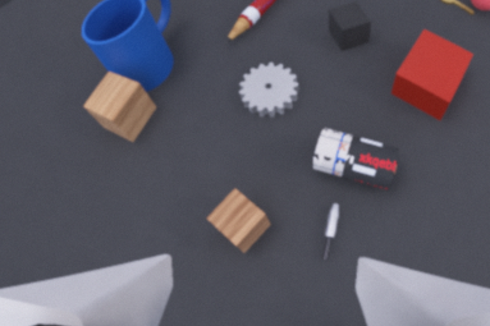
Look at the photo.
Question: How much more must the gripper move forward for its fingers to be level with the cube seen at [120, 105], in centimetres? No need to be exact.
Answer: 18 cm along the approach axis.

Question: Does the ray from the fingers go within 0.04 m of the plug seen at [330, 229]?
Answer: No

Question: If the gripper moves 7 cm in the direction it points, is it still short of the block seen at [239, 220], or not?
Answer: Yes

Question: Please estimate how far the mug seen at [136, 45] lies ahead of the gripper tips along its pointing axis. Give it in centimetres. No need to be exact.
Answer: Roughly 18 cm ahead of the tips.

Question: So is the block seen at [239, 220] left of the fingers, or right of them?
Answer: Left, judging by the image.

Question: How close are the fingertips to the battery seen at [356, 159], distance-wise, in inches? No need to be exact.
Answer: approx 6 in

